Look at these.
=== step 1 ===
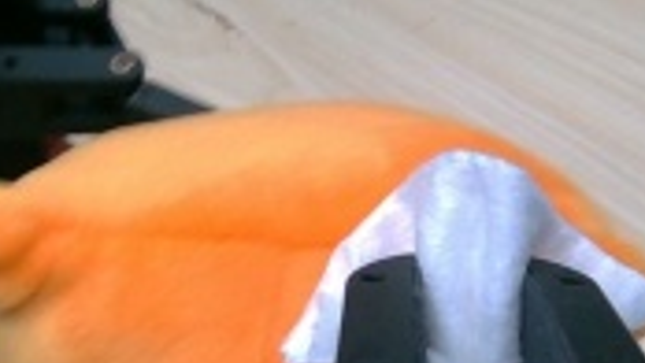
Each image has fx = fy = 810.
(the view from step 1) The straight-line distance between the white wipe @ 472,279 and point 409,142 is 46 mm.
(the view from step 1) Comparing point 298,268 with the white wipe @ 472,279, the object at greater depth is point 298,268.
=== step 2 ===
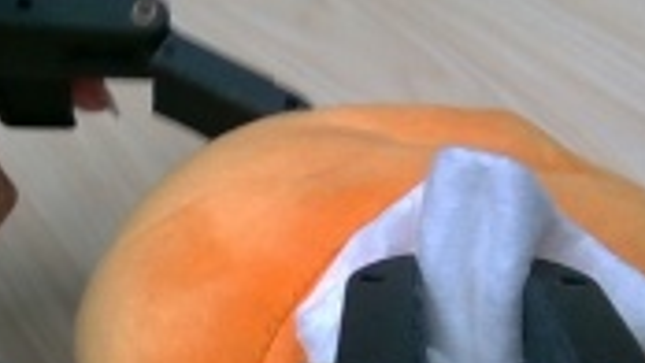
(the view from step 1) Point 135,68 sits 188 mm from the camera.
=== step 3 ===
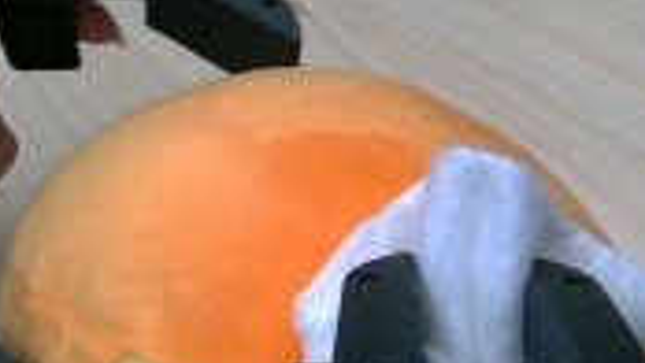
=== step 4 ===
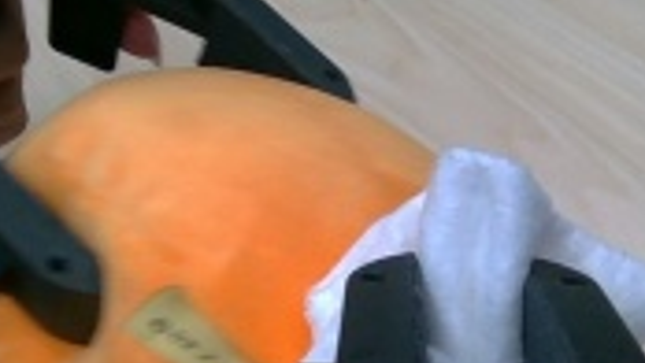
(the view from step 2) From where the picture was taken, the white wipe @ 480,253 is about 106 mm away.
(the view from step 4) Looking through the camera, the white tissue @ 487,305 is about 95 mm away.
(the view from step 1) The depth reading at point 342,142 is 144 mm.
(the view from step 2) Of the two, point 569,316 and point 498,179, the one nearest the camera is point 569,316.
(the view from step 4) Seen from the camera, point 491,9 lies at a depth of 362 mm.
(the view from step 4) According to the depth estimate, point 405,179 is 137 mm from the camera.
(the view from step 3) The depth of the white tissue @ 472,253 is 103 mm.
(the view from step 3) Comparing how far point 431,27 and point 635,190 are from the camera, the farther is point 431,27.
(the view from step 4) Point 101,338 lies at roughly 124 mm from the camera.
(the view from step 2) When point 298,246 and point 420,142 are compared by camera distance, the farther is point 420,142.
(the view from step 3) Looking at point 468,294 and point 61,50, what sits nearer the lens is point 468,294.
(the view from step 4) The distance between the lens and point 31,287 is 134 mm.
